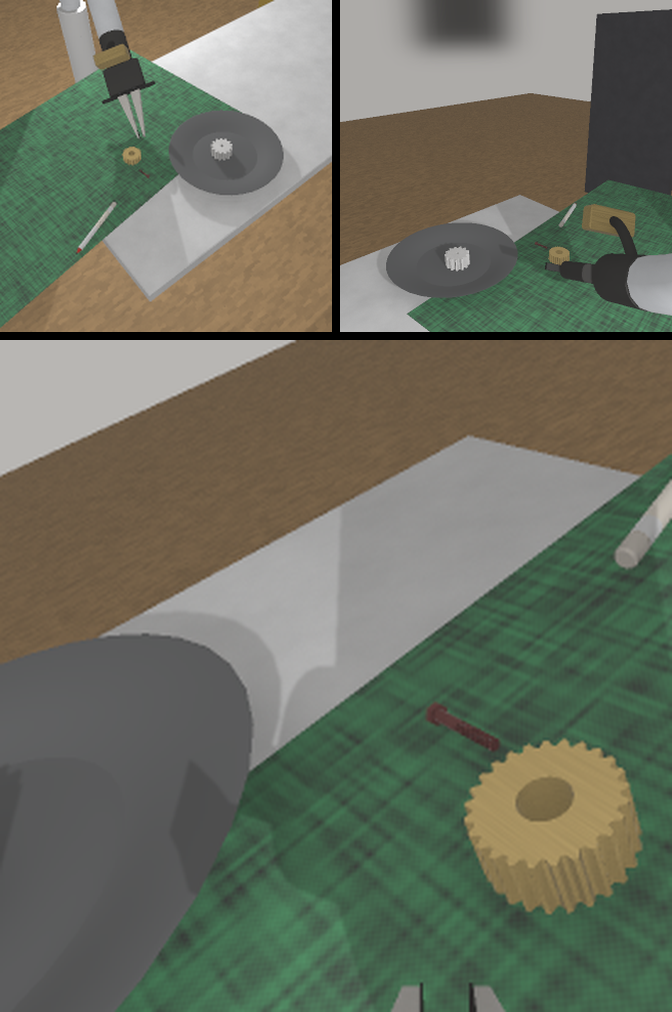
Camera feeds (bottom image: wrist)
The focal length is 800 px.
measured depth of the plate near (66, 928): 23.0 centimeters
the gear near (565, 844) or the bolt near (460, 727) farther away: The bolt
pixel (286, 502) camera range: 235.6 centimeters
pixel (199, 764) camera depth: 24.8 centimeters
pixel (374, 717) depth: 25.8 centimeters
pixel (646, 590) depth from viewpoint: 25.5 centimeters
distance from camera to pixel (167, 511): 270.2 centimeters
